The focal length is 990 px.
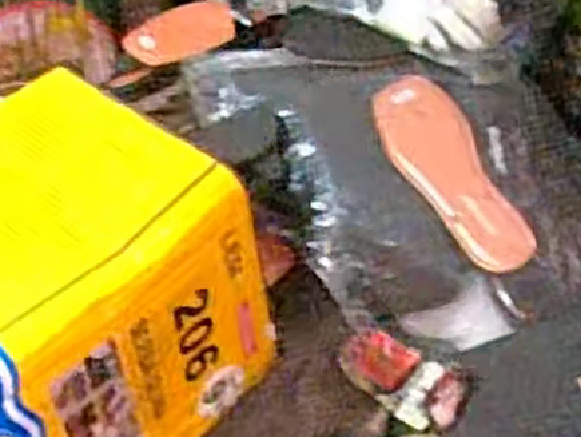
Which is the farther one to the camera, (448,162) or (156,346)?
(448,162)

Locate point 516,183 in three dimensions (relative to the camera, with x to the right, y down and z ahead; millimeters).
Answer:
(218, -34, 951)

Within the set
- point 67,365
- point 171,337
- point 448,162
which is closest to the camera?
point 67,365

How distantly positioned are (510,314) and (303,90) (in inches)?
12.34

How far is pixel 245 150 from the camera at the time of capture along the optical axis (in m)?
1.007

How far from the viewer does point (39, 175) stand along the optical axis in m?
0.742

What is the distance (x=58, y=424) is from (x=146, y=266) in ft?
0.395

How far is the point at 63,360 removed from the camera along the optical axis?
648 mm

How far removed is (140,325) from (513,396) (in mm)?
317

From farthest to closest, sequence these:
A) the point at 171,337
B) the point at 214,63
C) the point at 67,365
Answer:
the point at 214,63 → the point at 171,337 → the point at 67,365

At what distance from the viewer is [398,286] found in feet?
2.976

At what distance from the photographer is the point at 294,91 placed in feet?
3.350

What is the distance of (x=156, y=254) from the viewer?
2.195ft

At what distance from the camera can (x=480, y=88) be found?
1021 millimetres

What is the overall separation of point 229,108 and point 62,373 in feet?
1.481

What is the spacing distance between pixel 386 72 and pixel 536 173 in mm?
185

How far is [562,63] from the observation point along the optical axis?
1.037 meters

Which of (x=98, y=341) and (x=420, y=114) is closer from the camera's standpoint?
(x=98, y=341)

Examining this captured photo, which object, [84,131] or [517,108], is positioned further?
[517,108]

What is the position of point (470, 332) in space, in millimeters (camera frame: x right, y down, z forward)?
(161, 101, 886)

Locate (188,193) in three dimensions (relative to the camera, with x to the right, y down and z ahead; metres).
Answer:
(-0.070, -0.018, 0.683)

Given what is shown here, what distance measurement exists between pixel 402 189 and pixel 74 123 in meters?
0.339

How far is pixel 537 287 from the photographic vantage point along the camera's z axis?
2.951 ft
